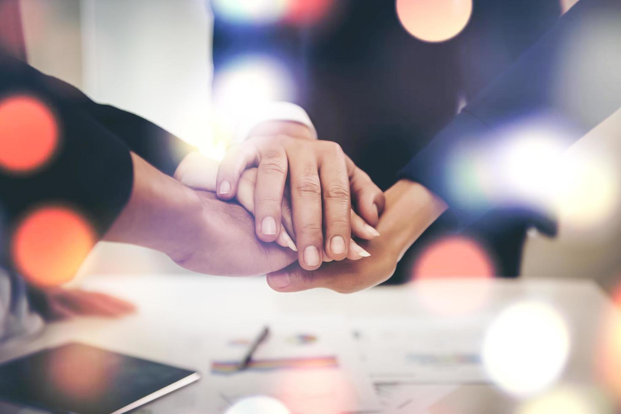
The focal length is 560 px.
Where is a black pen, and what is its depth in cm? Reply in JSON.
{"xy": [254, 348], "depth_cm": 62.1}
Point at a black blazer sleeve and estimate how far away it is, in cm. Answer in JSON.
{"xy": [121, 125], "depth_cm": 42.0}
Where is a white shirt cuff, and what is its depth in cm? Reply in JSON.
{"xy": [274, 116], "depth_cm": 50.5}
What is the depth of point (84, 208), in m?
0.355
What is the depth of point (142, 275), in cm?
86.5
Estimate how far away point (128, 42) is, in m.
0.515
